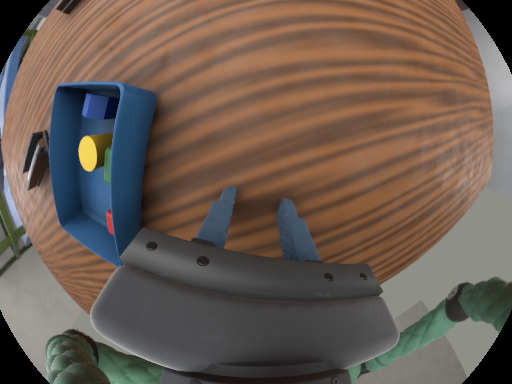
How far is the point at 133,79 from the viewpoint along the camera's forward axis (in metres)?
0.107

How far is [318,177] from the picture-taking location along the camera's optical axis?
0.481ft

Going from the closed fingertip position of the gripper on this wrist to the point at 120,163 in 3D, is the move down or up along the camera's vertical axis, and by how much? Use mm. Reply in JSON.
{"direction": "up", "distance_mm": 31}

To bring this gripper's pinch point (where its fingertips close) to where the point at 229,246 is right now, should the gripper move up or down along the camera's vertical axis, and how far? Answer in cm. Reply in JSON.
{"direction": "down", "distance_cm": 4.8}

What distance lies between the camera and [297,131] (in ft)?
0.434

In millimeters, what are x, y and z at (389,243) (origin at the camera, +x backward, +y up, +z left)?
(-183, -74, -191)

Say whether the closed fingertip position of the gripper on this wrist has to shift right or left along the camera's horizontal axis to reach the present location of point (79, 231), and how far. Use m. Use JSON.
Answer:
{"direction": "left", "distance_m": 0.218}

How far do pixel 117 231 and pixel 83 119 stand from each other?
0.471 feet

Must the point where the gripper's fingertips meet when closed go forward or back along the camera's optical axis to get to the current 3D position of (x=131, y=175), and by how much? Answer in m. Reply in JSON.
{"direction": "back", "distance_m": 0.035}

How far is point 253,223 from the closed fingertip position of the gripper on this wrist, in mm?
23

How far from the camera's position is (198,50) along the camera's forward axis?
10.4cm

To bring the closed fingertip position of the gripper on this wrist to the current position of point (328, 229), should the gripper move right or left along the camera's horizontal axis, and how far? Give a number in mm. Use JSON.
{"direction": "right", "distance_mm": 76}

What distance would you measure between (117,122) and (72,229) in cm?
17.0

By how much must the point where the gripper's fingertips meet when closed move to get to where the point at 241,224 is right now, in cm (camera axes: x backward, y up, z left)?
(-0.9, -2.2, 1.5)

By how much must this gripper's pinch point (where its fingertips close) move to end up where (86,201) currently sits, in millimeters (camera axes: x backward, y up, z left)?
(6, -3, 228)

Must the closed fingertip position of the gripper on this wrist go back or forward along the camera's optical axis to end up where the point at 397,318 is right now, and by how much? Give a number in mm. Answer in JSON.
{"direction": "forward", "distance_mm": 1984}

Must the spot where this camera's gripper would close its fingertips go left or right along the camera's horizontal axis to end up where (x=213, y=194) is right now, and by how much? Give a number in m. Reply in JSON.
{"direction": "left", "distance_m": 0.040}

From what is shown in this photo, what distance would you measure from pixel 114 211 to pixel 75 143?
126 mm

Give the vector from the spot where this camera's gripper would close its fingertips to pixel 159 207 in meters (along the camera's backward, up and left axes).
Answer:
(-0.001, -0.006, 0.100)

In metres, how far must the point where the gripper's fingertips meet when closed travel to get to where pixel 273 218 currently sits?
0.023
